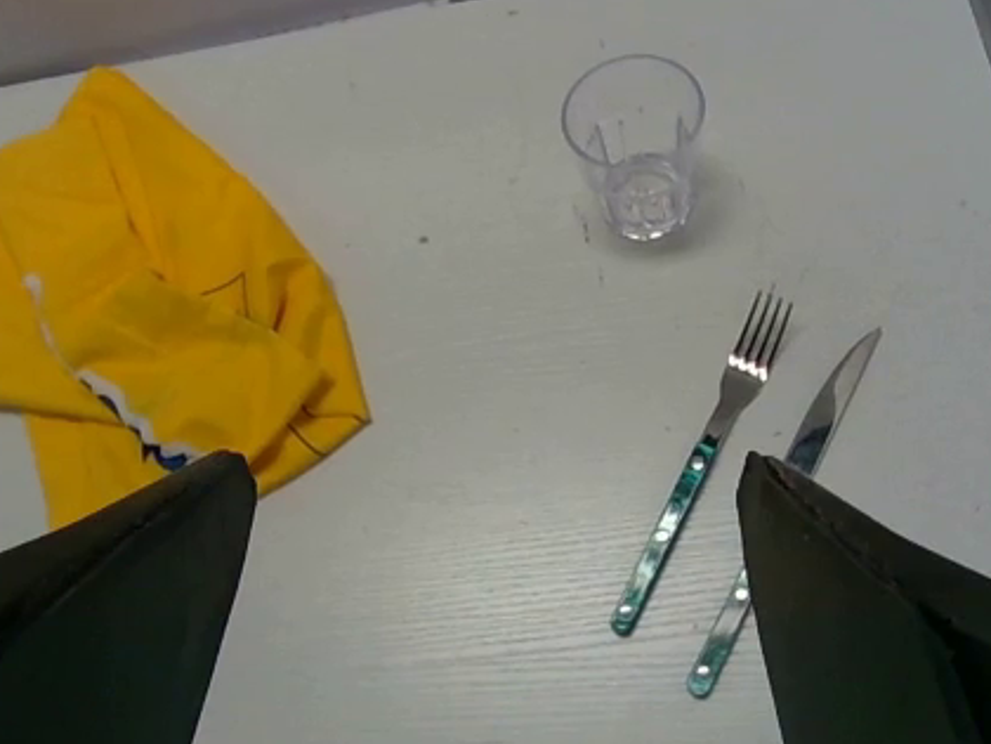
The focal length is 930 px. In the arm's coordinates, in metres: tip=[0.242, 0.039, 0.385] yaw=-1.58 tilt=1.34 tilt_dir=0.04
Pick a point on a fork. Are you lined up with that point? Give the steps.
Fork: at (701, 468)
Going straight down, the gripper lands at: (666, 717)
Error right in the picture ≈ 0.028 m
Error up in the picture ≈ 0.132 m
Picture right, in the arm's axes = (cos(yaw), sin(yaw)) = (cos(-1.58), sin(-1.58)) = (-0.009, -1.000)
Picture up, in the arm's axes = (-sin(yaw), cos(yaw)) = (1.000, -0.009)
Move = error right × picture right + error up × picture up = 0.028 × (-0.009, -1.000) + 0.132 × (1.000, -0.009) = (0.132, -0.029) m
Target = tip + move = (0.242, 0.039) + (0.132, -0.029) = (0.374, 0.010) m
Length of the move = √(0.132² + (-0.029)²) = 0.135 m
Lined up (within 0.02 m)? 0.135 ≥ 0.02, so no
